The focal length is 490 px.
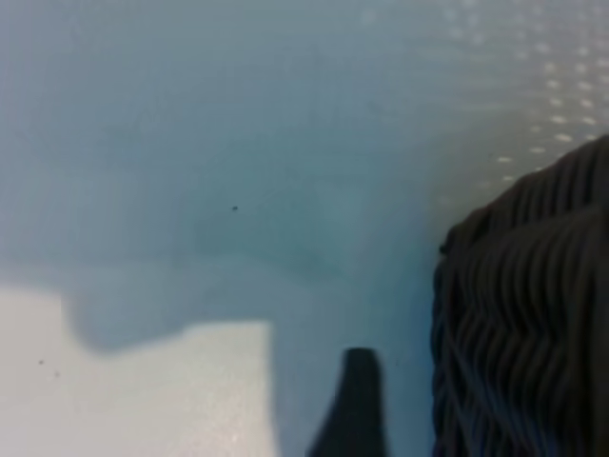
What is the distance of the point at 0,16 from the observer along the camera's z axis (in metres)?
0.130

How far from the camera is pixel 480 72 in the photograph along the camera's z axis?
0.498 feet

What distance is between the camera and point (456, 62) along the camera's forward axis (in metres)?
0.150

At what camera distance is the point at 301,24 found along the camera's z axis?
14.3 cm

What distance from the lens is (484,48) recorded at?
0.152 metres

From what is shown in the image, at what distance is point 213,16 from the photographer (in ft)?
0.456

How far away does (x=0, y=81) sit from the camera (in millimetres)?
130

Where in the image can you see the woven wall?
(523,314)
